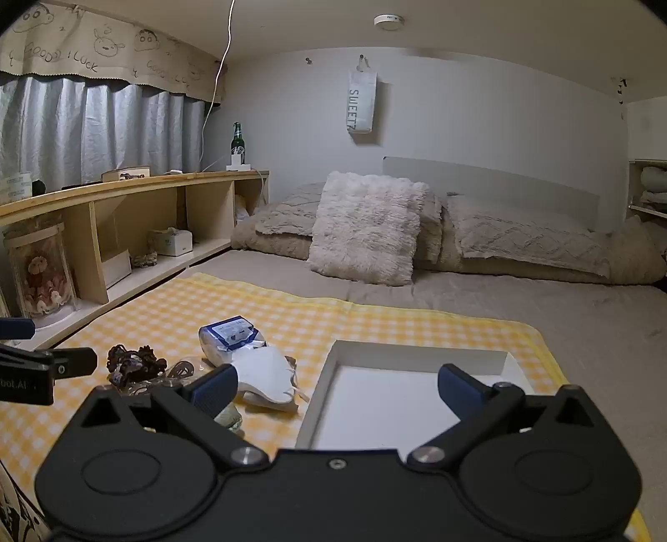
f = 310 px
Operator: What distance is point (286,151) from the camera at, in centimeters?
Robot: Point (286,151) appears at a camera distance of 141.1 cm.
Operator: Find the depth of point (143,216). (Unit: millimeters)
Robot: Relative to the camera, point (143,216) sits at a depth of 962 mm.
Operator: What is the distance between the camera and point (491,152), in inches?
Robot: In this image, the depth of point (491,152) is roughly 48.4 in.
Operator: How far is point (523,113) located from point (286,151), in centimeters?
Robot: The straight-line distance between point (523,113) and point (286,151) is 119.0 cm.
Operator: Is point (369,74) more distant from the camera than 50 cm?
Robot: yes
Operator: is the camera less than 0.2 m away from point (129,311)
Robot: no
